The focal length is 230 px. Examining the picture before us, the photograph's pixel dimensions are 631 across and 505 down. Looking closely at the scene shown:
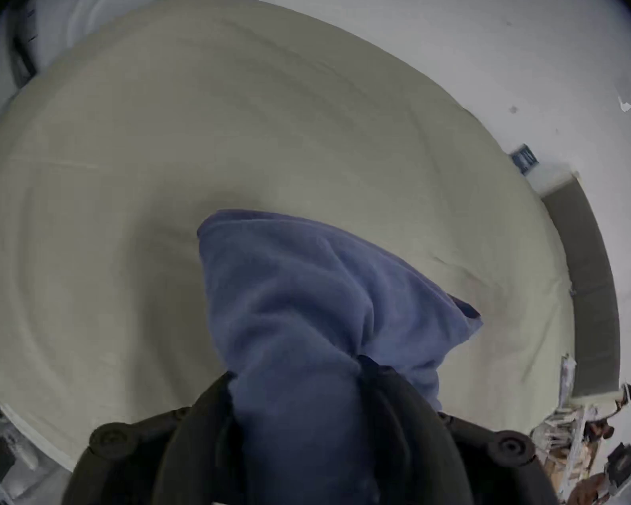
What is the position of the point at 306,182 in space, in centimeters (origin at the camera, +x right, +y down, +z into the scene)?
(-0.8, -6.1, 19.0)

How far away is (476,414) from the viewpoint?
0.194 meters

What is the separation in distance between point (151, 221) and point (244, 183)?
0.251 feet

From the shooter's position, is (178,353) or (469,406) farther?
(469,406)

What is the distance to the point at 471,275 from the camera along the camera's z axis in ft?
0.835

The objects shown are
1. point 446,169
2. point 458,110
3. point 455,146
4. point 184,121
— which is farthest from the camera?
point 458,110

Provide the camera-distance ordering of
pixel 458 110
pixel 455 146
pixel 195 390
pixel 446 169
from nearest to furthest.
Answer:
pixel 195 390, pixel 446 169, pixel 455 146, pixel 458 110

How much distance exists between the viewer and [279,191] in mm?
176

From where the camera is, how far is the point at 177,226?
0.451ft

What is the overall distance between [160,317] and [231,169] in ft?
0.400

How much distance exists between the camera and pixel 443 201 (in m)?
0.276

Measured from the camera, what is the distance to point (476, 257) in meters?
0.275

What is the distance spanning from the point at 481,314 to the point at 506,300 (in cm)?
11.5

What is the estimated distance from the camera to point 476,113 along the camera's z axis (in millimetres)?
738

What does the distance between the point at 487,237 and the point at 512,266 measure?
0.119 metres

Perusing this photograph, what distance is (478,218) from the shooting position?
0.317 metres

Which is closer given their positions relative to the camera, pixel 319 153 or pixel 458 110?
pixel 319 153

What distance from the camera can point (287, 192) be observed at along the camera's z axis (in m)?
0.179

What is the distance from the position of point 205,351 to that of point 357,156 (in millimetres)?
226

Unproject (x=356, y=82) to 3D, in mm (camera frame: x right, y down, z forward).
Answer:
(67, -284, 303)

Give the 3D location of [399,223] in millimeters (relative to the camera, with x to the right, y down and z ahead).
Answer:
(86, -31, 220)

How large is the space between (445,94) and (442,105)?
0.195 meters

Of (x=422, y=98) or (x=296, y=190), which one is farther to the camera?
(x=422, y=98)
